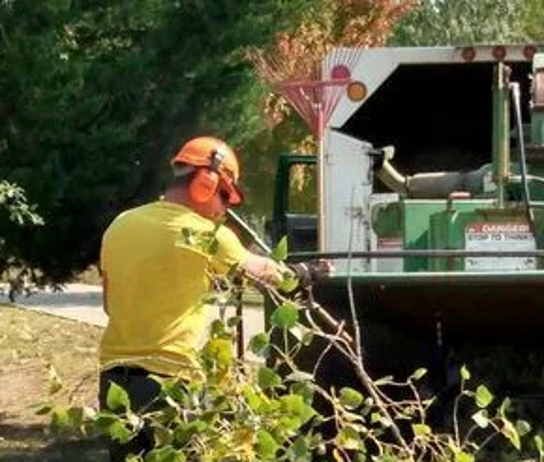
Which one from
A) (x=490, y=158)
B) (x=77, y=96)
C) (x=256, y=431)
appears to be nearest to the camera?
(x=256, y=431)

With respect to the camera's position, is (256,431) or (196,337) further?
(196,337)

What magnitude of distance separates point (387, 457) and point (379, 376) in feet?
9.27

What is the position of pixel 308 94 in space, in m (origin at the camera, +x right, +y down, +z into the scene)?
(0.21, -0.79, 9.02)

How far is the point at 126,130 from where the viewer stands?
10968mm

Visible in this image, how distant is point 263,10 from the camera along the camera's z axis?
11.8m

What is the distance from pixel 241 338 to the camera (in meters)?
6.31

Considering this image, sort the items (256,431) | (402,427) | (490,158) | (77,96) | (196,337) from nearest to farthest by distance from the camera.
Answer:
(256,431) < (196,337) < (402,427) < (490,158) < (77,96)

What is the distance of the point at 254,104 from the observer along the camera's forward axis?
12321 mm

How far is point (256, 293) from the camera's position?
5.98 metres

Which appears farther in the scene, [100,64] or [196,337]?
[100,64]

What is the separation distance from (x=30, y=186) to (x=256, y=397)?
701cm

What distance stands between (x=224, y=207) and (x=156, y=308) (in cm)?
46

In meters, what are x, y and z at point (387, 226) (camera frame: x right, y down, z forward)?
(0.63, -0.03, 8.41)

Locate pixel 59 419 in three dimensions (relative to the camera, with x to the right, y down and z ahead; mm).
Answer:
(-548, 486, 4023)

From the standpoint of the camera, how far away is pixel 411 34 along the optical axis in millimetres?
29500

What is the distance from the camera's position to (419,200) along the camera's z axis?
8377mm

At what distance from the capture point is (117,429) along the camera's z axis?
12.9 ft

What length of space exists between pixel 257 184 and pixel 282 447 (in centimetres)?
1897

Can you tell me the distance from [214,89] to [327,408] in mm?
4979

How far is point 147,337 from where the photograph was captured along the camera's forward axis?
19.1ft

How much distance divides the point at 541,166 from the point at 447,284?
2.31 m
